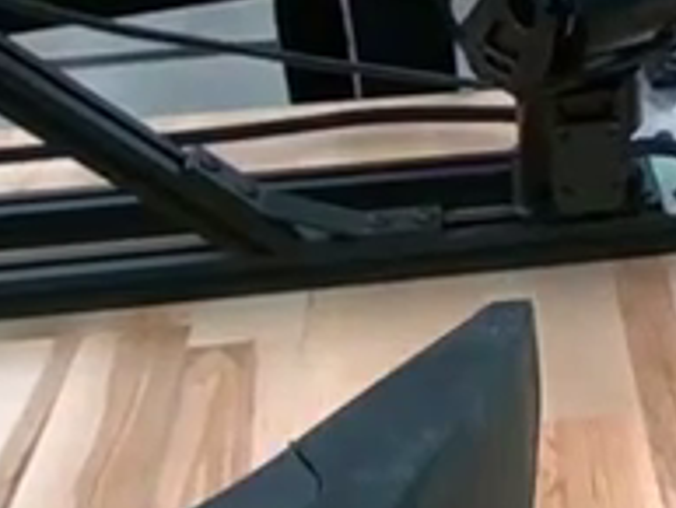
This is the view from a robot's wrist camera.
**Question:** Is the spot at (x=169, y=506) at a shallower depth than the spot at (x=628, y=264)?
**Answer:** yes

**Question:** Ranking the spot at (x=646, y=366) and the spot at (x=320, y=187) by distance from the camera, which comes out farther?
**Answer:** the spot at (x=320, y=187)

**Question:** How far from the camera would you say the spot at (x=47, y=373) is (inches)? No need to be exact.
**Answer:** about 20 inches

**Question:** For this image, determine the depth of the spot at (x=551, y=194). Give it in inches. No need to be exact.
**Answer:** about 20 inches

**Question:** Camera-to-spot at (x=579, y=110) range (inches)? No need to be exact.
**Answer:** about 19 inches

